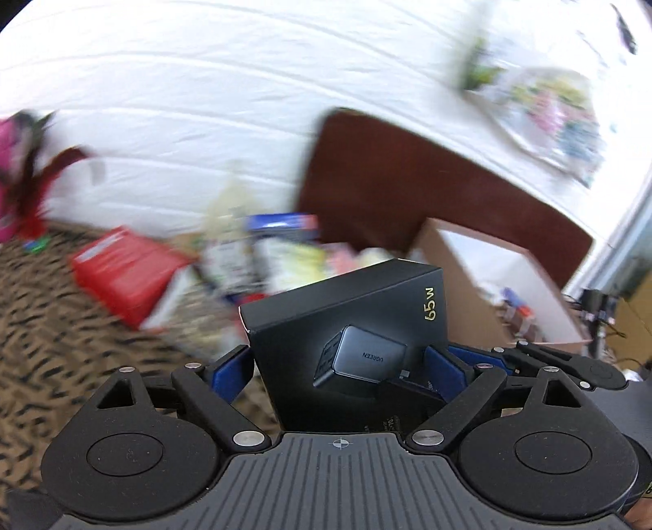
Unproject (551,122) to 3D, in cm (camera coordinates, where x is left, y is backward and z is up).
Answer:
(-38.6, -39.7, 27.9)

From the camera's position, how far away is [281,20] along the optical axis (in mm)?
277

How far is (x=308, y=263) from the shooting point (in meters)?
0.38

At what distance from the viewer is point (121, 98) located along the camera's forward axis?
0.28 metres

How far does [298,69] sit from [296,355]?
368mm

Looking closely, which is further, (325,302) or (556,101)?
(556,101)

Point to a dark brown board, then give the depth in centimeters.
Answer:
(407, 179), 45.5 centimeters

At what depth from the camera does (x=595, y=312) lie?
1.805ft

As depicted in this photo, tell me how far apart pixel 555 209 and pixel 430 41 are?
18.88 inches

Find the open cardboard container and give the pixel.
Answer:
(489, 285)

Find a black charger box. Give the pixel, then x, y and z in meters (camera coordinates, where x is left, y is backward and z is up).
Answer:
(346, 321), at (-0.004, -0.129, -0.019)

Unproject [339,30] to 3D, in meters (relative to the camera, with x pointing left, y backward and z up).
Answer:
(-0.003, -0.301, 0.319)

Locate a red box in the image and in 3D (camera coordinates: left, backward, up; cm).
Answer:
(122, 268), at (25.4, -29.4, 0.9)

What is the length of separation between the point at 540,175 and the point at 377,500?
2.299 ft

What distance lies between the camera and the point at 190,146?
0.36 metres

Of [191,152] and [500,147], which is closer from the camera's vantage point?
[191,152]

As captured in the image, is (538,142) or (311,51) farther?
(538,142)

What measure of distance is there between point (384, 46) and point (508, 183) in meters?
0.34

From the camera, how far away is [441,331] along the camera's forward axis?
146 mm

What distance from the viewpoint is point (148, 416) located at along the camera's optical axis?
61 millimetres

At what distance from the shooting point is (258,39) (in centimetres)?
28.8
